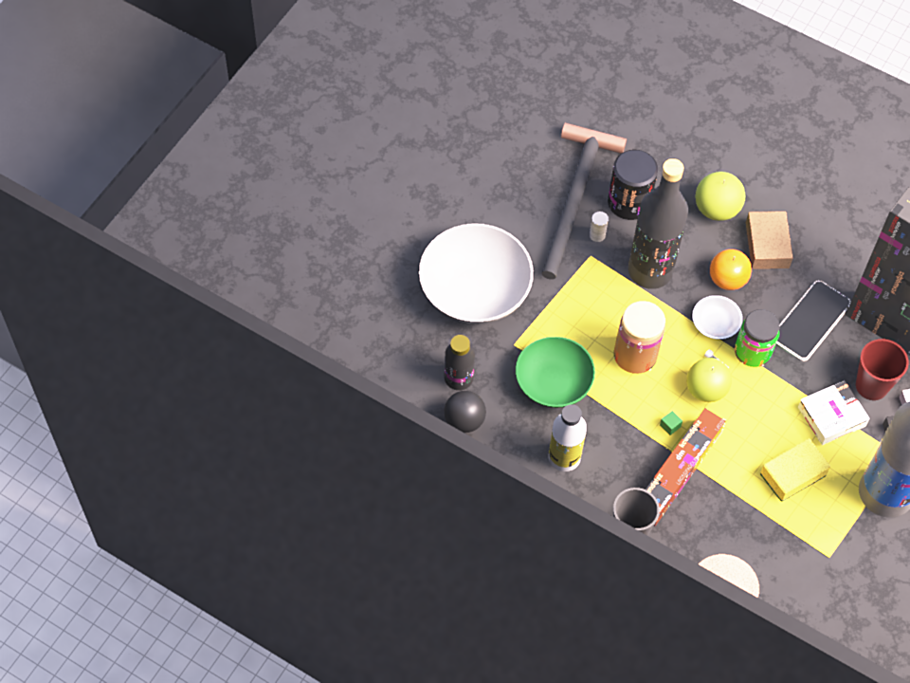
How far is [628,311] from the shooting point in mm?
2791

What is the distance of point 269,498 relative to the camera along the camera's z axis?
282.8 centimetres

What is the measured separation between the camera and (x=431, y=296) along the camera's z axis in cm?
290.7

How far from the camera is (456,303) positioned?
293.2 centimetres

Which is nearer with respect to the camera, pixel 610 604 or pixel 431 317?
pixel 610 604

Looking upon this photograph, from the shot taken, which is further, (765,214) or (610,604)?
(765,214)

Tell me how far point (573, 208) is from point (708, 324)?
30.5 cm

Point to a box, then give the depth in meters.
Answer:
(769, 240), 2.969 meters

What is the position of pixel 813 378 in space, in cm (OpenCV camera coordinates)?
(58.2, 6.1, 288.2)

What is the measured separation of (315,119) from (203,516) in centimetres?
72.0

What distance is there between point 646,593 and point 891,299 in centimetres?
80.1

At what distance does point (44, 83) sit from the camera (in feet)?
11.571

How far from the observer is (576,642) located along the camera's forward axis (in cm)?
257.1

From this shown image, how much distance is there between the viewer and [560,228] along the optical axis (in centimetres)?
298.4

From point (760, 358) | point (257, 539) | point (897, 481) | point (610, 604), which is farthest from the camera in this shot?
point (257, 539)

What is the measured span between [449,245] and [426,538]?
0.586m

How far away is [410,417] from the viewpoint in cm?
226.8

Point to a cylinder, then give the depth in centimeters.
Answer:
(598,227), 296.0 centimeters

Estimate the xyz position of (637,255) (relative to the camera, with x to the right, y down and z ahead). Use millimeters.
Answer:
(298, -140, 2898)
